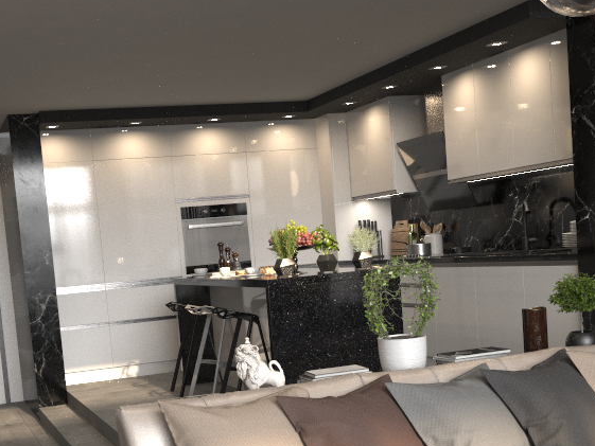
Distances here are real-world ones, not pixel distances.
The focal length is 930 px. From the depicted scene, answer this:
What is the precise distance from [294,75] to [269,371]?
3.96 meters

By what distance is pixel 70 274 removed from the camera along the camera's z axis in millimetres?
8298

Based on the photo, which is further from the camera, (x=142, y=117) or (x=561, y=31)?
(x=142, y=117)

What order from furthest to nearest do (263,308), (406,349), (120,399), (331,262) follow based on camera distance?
(120,399), (263,308), (331,262), (406,349)

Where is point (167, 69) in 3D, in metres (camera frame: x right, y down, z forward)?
(-0.92, -1.07, 6.65)

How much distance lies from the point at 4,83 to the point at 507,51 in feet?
11.4

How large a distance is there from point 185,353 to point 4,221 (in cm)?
282

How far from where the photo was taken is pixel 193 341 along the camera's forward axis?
7068 mm

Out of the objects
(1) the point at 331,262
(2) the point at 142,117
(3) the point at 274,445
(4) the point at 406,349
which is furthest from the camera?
(2) the point at 142,117

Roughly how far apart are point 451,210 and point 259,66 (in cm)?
233

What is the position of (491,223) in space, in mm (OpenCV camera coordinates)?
(1553, 16, 7697)

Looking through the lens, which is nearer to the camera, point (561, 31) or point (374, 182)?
point (561, 31)

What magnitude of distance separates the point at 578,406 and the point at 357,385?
2.74 feet

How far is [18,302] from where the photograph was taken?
8.58 meters

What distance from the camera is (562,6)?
224 centimetres

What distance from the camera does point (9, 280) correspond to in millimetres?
9114

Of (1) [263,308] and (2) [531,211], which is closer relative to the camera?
(1) [263,308]

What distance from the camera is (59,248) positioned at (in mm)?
8279

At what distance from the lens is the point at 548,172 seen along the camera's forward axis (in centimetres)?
702

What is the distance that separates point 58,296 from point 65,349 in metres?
0.49

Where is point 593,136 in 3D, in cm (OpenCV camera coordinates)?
(170, -48, 564)

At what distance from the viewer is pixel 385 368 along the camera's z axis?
4108mm

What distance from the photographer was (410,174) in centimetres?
835
